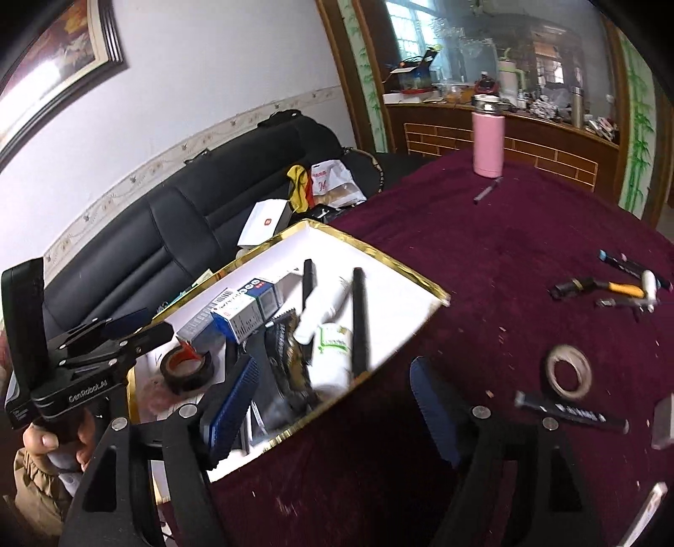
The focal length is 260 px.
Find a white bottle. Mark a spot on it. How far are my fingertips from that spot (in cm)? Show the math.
Where the fingertips would meet: at (335, 361), depth ≈ 12.9 cm
White bottle: at (326, 298), depth ≈ 25.5 cm
Ahead = object depth - fingertip depth = 25.5 - 12.9 = 12.6 cm
Right of the fingertips ≈ -0.8 cm
Down from the fingertips ≈ -2.8 cm
Total distance = sqrt(ahead^2 + right^2 + down^2) = sqrt(12.6^2 + (-0.8)^2 + (-2.8)^2) = 12.9 cm
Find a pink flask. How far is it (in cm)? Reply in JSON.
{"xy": [488, 116], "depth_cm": 34.8}
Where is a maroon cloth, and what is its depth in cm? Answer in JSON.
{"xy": [363, 475], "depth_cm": 16.0}
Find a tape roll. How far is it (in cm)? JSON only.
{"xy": [183, 373], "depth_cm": 22.5}
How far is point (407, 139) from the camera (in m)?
1.174
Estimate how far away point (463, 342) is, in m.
0.221
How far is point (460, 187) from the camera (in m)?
0.426
